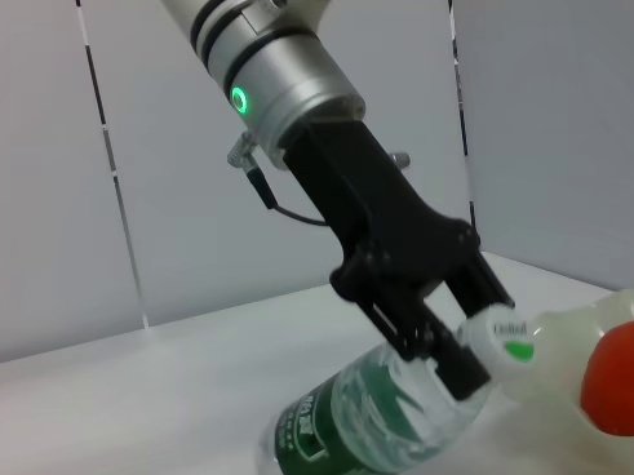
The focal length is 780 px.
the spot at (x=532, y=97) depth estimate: 0.794 meters
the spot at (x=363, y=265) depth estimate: 0.332 meters
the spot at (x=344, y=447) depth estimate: 0.379 meters
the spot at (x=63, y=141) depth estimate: 0.813 meters
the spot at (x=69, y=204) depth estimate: 0.825 meters
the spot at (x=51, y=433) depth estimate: 0.608 meters
